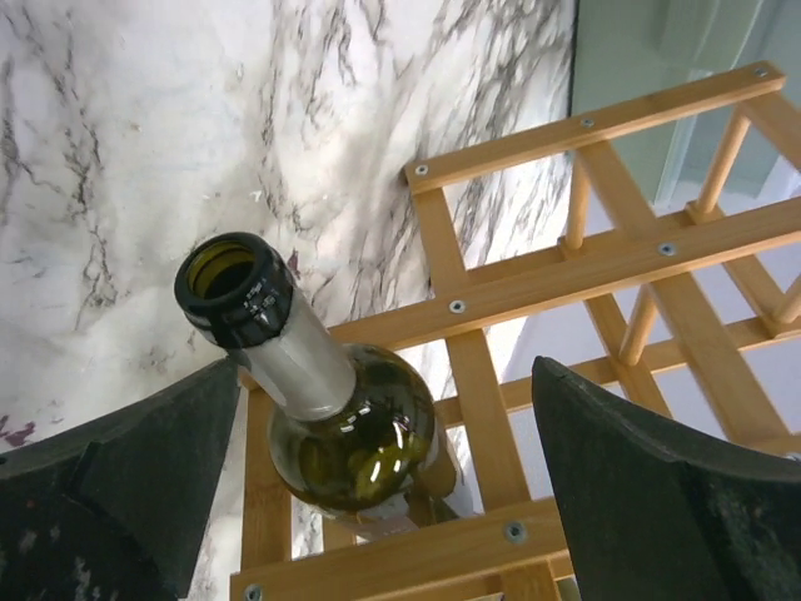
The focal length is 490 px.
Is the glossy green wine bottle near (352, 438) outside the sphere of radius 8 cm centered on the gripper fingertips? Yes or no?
No
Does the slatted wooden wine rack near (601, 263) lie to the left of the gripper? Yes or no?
No
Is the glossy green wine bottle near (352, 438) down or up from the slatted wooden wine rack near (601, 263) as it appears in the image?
Down
